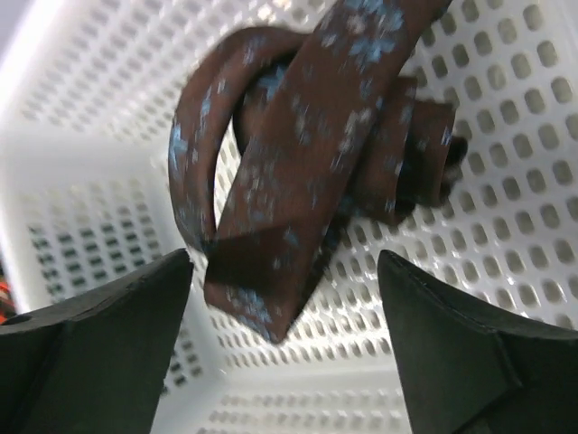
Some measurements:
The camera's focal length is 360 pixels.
**I need to line up with the patterned fabric at <338, 142>. How far sideways?**
19 mm right, more or less.

**The patterned fabric at <338, 142> is how far from the camera?**
Its depth is about 115 mm.

**Left or right of the gripper: the basket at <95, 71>?**
For the basket, it's left.

**After going 180 mm forward, am I still short of the basket? Answer yes or no.**
no

